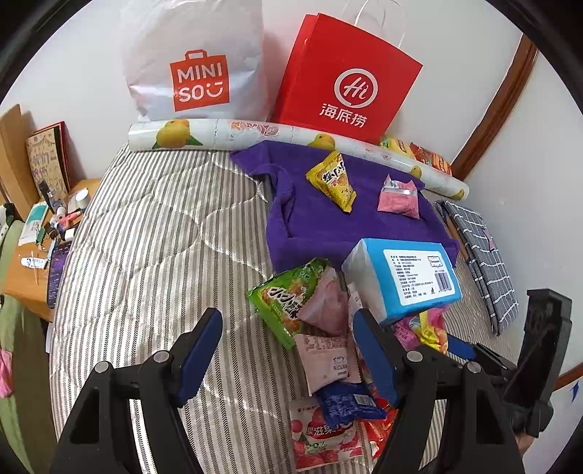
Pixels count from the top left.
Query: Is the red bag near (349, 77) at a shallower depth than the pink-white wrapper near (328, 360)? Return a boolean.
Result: false
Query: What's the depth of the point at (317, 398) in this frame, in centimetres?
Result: 16.3 cm or so.
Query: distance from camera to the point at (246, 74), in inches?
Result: It's 9.9 in away.
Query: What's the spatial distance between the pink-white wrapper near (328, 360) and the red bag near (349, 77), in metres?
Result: About 0.423 m.
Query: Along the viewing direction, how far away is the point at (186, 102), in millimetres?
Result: About 265 mm.
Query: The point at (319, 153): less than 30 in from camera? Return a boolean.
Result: true
